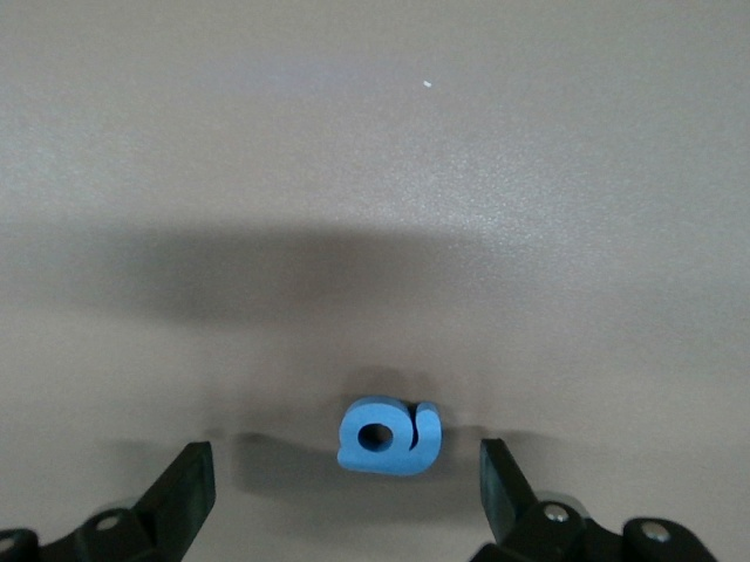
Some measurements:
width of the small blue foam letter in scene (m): 0.033
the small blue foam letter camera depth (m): 0.151
